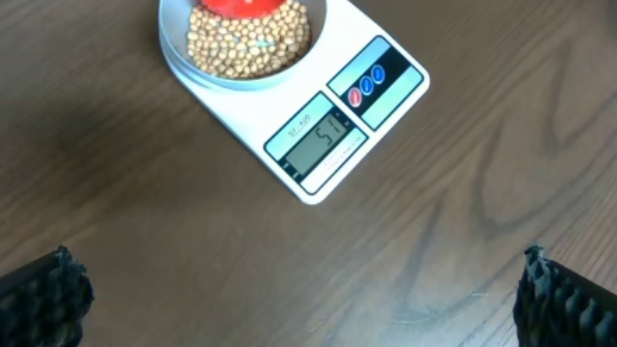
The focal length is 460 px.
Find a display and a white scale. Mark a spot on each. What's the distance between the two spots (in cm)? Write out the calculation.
Display: at (316, 144), depth ~ 35.9 cm
White scale: at (309, 115), depth ~ 36.5 cm
Gap in the image plane ~ 2.4 cm
Depth gap = 36.5 - 35.9 = 0.6 cm
Total distance = sqrt(gap in the image plane**2 + depth gap**2) = sqrt(2.4**2 + 0.6**2) = 2.5 cm
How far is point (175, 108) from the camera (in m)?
0.38
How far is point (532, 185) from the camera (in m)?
0.37
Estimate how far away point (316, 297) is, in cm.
33.9
